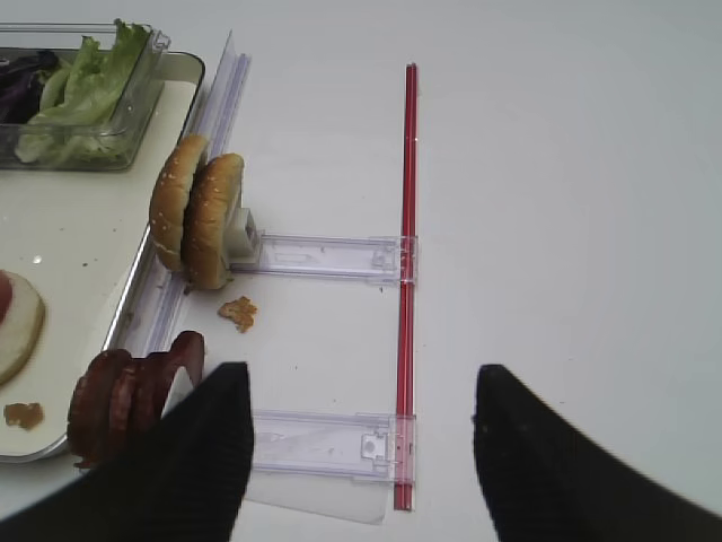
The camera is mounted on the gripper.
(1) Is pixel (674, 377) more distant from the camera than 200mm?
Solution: yes
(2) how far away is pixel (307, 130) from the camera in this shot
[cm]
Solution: 46.6cm
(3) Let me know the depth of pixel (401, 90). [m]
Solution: 0.496m
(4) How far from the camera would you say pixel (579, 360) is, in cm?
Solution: 34.4cm
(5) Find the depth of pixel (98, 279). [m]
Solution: 0.379m
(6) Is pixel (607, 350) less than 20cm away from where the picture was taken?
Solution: no
